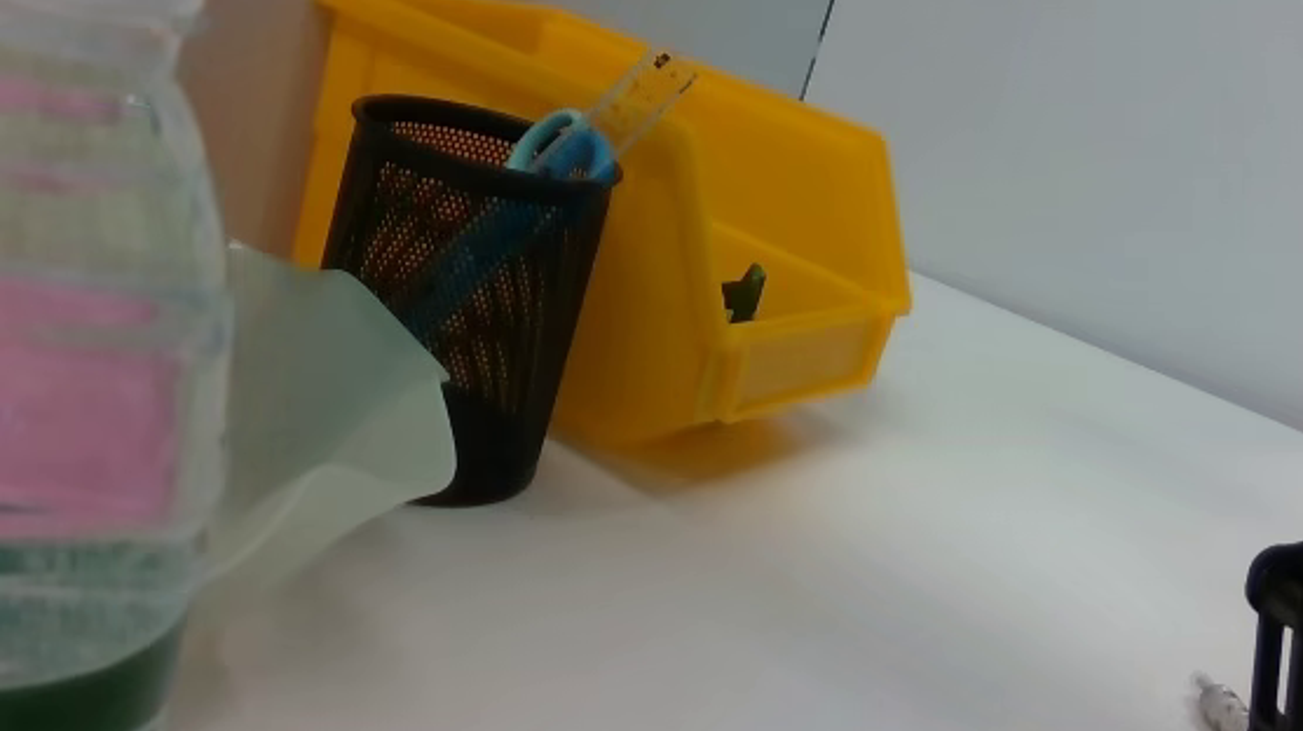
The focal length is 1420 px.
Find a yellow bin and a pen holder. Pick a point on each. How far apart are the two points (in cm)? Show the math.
Yellow bin: at (746, 174), depth ≈ 59.9 cm
Pen holder: at (472, 237), depth ≈ 40.5 cm
Offset across the image ≈ 8.3 cm
Depth offset = 59.9 - 40.5 = 19.4 cm
Distance = √(offset across the image² + depth offset²) = √(8.3² + 19.4²) = 21.1 cm
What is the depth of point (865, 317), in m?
0.54
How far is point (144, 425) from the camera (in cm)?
17.2
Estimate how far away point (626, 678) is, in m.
0.36
